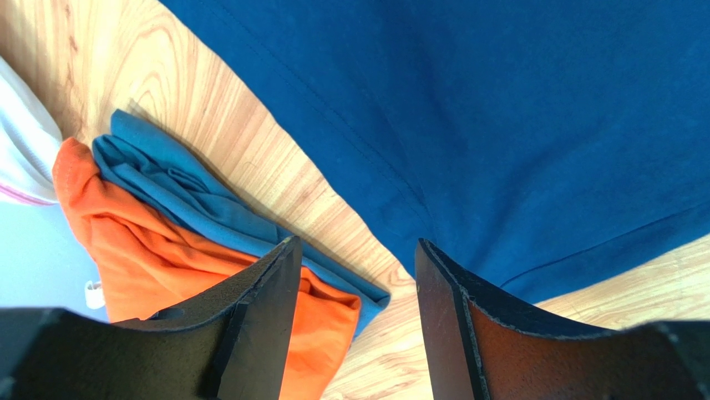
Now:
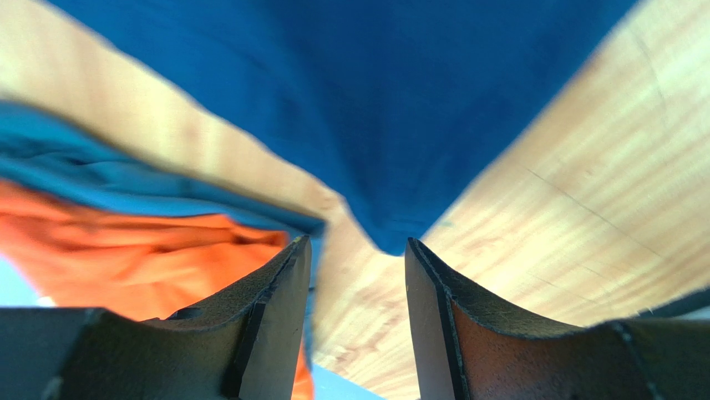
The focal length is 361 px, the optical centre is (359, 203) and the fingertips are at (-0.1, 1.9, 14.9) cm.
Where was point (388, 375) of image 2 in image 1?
out of view
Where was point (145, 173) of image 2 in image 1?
[249, 214]
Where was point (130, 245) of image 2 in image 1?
[219, 273]
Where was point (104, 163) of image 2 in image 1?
[215, 196]
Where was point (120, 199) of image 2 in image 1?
[222, 232]
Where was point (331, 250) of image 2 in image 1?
[381, 316]
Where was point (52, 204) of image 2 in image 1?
[164, 221]
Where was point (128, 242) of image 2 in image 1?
[220, 271]
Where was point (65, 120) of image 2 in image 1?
[186, 148]
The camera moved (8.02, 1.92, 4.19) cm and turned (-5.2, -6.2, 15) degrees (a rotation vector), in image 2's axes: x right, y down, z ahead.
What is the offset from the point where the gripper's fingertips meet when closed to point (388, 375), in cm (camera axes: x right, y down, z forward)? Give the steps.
Match in image 1: out of view, so can't triangulate
Depth ~ 32.6 cm
Right of the camera = (x - centre x) * depth / focal length = (388 - 359) * 32.6 / 361 = 2.6 cm
Down from the camera = (y - centre y) * depth / focal length = (375 - 203) * 32.6 / 361 = 15.5 cm
From the fingertips = (right, down, depth) - fingertips = (2.6, 15.5, 32.6) - (-0.1, 1.9, 14.9) = (2.7, 13.6, 17.7) cm
Between the fingers? no
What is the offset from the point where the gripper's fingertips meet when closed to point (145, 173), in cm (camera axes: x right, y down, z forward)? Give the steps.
Match in image 1: (249, 214)
Lens distortion: small
With the camera's turn undone = (249, 214) rotated by (5.2, 6.2, -15) degrees = (292, 204)
Shift in x = 292 - 145 = 147 px
Pixels from centre = 292 - 359 = -67 px
Depth = (focal length * move right - pixels from centre * move ahead) / shift = (361 * 8.02 - (-67) * 4.19) / 147 = (2895.22 - (-280.73)) / 147 = 3175.95 / 147 = 21.6 cm
Right of the camera = (x - centre x) * depth / focal length = (145 - 359) * 21.6 / 361 = -12.8 cm
Down from the camera = (y - centre y) * depth / focal length = (173 - 203) * 21.6 / 361 = -1.8 cm
From the fingertips = (right, down, depth) - fingertips = (-12.8, -1.8, 21.6) - (-0.1, 1.9, 14.9) = (-12.7, -3.7, 6.7) cm
Between the fingers? no
